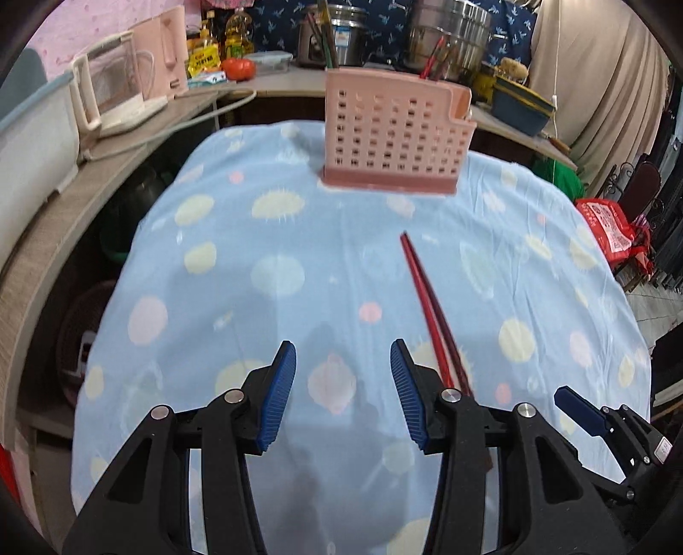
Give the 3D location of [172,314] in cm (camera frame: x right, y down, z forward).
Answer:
(-14.9, 3.2, 19.4)

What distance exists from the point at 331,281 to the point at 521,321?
0.646 feet

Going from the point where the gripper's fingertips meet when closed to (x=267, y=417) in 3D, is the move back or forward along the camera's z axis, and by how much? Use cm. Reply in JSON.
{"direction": "back", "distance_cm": 5.7}

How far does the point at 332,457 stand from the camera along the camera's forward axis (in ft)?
0.480

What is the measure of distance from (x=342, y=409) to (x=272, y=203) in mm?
227

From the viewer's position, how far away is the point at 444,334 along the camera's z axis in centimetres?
20.7

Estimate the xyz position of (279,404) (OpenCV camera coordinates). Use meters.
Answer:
(-0.024, 0.048, 0.089)

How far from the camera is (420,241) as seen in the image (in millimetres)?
268

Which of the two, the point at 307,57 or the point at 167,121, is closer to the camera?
the point at 167,121

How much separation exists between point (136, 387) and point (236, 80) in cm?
78.2

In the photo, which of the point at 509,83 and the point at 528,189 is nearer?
the point at 528,189

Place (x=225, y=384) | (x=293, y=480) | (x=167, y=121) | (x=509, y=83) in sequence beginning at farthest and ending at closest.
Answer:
(x=509, y=83) > (x=167, y=121) > (x=225, y=384) > (x=293, y=480)

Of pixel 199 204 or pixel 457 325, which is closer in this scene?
pixel 457 325

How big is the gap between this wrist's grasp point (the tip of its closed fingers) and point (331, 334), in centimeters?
7.3

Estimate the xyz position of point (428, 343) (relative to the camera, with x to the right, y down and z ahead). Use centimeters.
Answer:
(7.1, 5.5, 20.2)

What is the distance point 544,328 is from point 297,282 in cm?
25.8

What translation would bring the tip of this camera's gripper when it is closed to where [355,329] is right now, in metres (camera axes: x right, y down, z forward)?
(0.011, 0.007, 0.076)

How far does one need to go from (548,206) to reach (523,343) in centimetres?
29.3

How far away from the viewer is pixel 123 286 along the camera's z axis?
0.672 ft

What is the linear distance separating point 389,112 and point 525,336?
27.2cm

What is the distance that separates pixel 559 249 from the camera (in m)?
0.289

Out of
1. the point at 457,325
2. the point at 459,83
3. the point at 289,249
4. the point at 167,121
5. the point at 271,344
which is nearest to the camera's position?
the point at 271,344

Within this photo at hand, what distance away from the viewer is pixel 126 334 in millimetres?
174

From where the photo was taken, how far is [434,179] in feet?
1.025

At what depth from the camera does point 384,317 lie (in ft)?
0.705

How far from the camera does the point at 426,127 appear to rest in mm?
256

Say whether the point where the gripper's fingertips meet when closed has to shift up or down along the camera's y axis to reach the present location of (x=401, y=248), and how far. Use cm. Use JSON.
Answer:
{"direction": "up", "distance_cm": 6.4}
